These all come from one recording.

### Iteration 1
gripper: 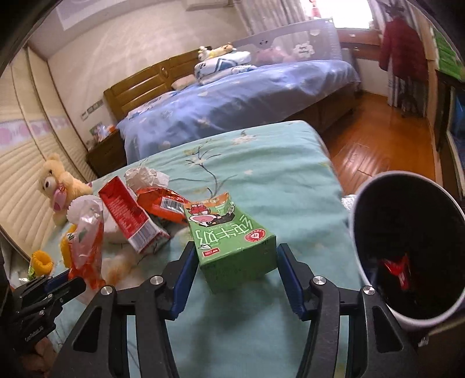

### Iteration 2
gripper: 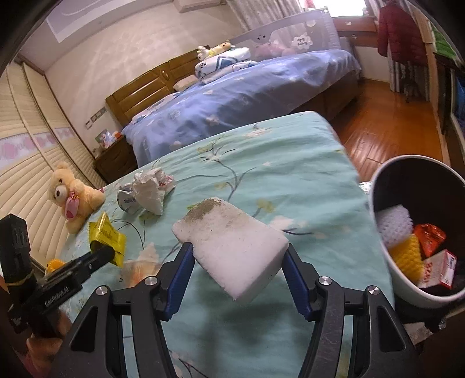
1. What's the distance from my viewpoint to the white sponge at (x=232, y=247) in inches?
4.2 inches
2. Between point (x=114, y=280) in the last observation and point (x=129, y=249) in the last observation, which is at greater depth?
point (x=129, y=249) in the last observation
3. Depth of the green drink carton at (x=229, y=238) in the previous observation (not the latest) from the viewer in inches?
4.4 inches
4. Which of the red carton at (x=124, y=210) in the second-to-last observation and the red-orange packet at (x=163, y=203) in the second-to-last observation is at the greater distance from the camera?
the red-orange packet
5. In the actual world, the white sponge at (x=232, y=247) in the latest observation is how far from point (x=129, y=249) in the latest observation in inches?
8.3 inches
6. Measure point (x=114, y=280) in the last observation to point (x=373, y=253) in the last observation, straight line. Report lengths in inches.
12.2 inches
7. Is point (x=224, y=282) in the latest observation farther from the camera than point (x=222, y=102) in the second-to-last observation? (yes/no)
no
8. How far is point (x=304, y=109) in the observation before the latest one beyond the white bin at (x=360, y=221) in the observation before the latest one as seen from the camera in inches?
24.6 inches
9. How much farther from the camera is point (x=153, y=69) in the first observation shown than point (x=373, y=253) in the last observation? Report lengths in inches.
63.8 inches
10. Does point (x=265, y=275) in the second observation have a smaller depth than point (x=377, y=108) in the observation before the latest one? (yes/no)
yes
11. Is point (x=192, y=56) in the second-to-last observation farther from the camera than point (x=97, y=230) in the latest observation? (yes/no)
yes
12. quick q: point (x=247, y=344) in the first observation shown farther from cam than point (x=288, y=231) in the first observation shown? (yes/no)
no
